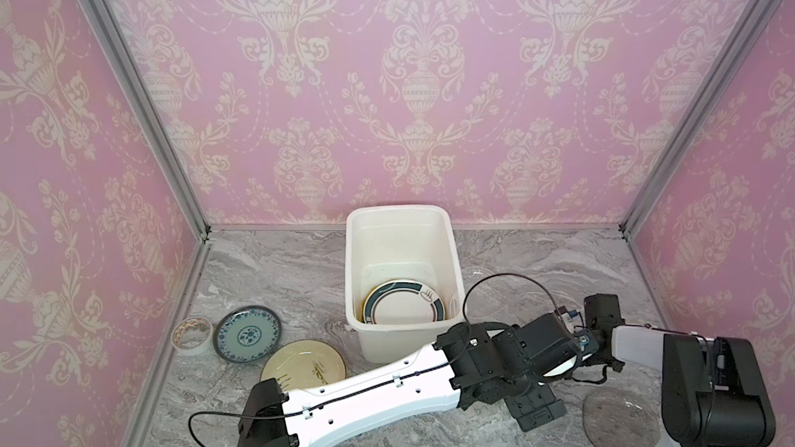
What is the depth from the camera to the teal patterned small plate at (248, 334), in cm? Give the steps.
Edge pixels: (213, 334), (282, 334)
True size ≈ 15.5 cm
Size in the image = 282 − 213 = 69 px
Focal length ≈ 450 px
Distance = focal length × true size / size in the image = 450 × 15.5 / 69 = 101.1 cm
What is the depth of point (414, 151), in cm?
108.2
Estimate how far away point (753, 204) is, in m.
0.867
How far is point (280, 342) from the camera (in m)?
1.007
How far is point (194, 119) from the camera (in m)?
1.016
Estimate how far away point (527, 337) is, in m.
0.519
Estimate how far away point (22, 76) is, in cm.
67.4
